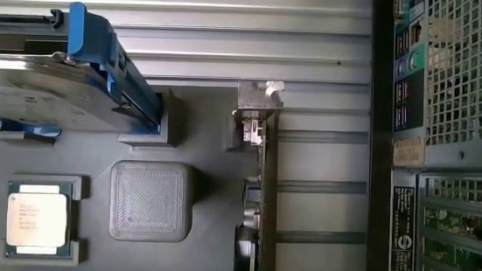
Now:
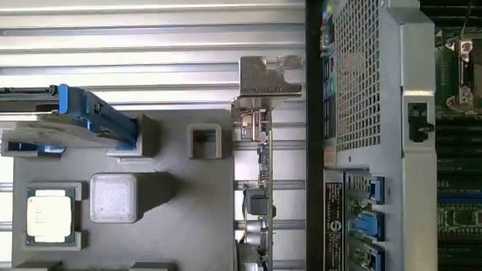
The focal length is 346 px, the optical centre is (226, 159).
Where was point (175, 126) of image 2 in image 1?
[205, 108]
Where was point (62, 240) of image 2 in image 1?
[53, 252]
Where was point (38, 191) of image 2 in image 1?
[23, 187]
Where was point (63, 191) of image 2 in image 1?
[57, 188]
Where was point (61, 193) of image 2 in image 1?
[54, 190]
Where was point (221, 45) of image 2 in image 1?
[264, 10]
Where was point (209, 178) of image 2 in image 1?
[246, 176]
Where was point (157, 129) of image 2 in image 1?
[183, 111]
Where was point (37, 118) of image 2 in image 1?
[28, 66]
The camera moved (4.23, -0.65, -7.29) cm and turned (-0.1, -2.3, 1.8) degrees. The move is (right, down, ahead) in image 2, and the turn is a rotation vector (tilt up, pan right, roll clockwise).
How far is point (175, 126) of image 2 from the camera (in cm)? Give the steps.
Same point in image 1: (205, 108)
Lens distortion: small
Corrected for the turn = (205, 108) rotated by (0.1, 2.3, -1.8) degrees = (217, 108)
Parallax in x = 217 - 175 = 42 px
Pixels from centre = 217 - 226 = -9 px
Depth = (focal length × move right - pixels from centre × move ahead) / parallax = (346 × 4.23 - (-9) × (-7.29)) / 42 = (1463.58 - 65.61) / 42 = 1397.97 / 42 = 33.3 cm
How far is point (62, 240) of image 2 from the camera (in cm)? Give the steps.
Same point in image 1: (53, 252)
Lens distortion: small
Corrected for the turn = (53, 252) rotated by (0.1, 2.3, -1.8) degrees = (73, 255)
Parallax in y = 255 - 240 = 15 px
Pixels from centre = 255 - 159 = 96 px
Depth = (focal length × move down - pixels from centre × move ahead) / parallax = (346 × (-0.65) - 96 × (-7.29)) / 15 = (-224.9 - (-699.84)) / 15 = 474.94 / 15 = 31.7 cm
